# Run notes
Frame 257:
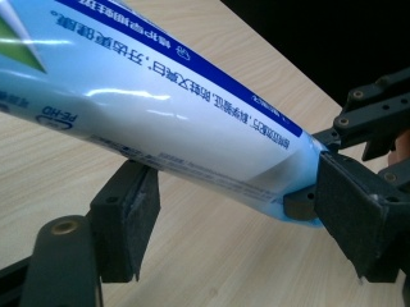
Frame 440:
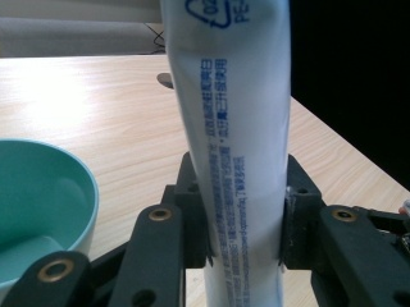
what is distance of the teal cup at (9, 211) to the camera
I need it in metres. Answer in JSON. {"estimate_m": 0.188}
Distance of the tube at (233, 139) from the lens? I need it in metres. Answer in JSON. {"estimate_m": 0.061}
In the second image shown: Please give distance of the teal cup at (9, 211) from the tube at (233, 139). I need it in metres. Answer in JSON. {"estimate_m": 0.192}
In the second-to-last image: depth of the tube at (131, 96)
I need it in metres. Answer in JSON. {"estimate_m": 0.077}
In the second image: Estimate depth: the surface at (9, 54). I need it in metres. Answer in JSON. {"estimate_m": 1.346}
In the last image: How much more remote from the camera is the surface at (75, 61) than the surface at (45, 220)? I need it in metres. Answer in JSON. {"estimate_m": 0.209}
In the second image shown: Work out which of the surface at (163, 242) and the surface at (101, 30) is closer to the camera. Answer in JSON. {"estimate": "surface at (163, 242)"}
